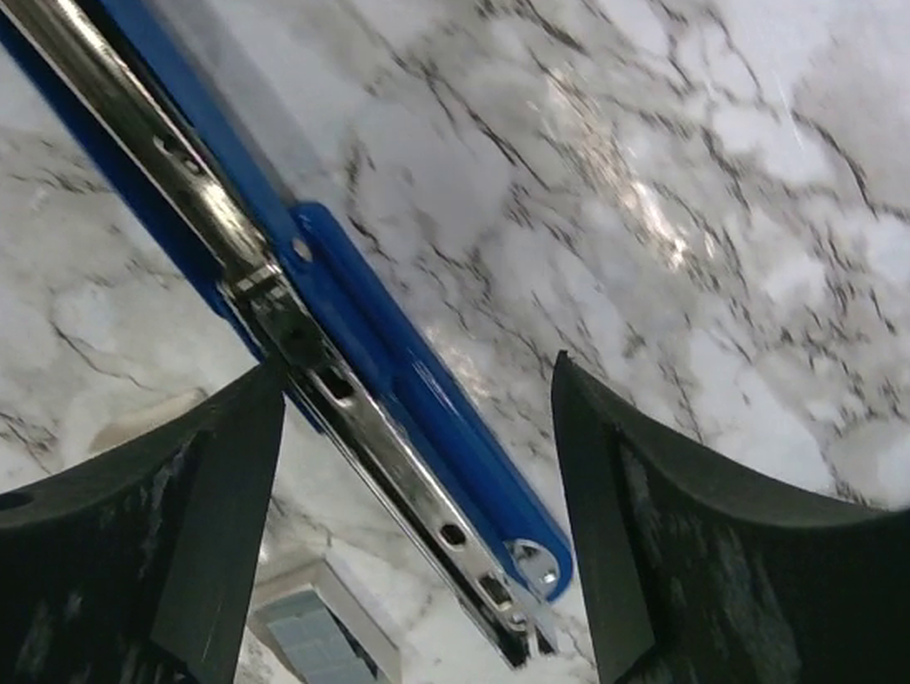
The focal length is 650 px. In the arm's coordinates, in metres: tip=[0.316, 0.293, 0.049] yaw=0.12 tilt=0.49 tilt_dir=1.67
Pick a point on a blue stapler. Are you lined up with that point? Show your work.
Blue stapler: pixel (270, 260)
Spot straight below the gripper: (419, 318)
Gap right in the picture: about -0.032 m
Gap up in the picture: about 0.026 m
Picture right, in the arm's axes = (cos(yaw), sin(yaw)) = (cos(0.12), sin(0.12)) = (0.993, 0.120)
Picture up, in the arm's axes = (-sin(yaw), cos(yaw)) = (-0.120, 0.993)
Move = gap right * picture right + gap up * picture up = -0.032 * (0.993, 0.120) + 0.026 * (-0.120, 0.993) = (-0.035, 0.022) m
New position = tip + move = (0.316, 0.293) + (-0.035, 0.022) = (0.281, 0.315) m
Distance to move = sqrt((-0.035)^2 + 0.022^2) = 0.041 m
Lined up (within 0.02 m)? 0.041 >= 0.02, so no
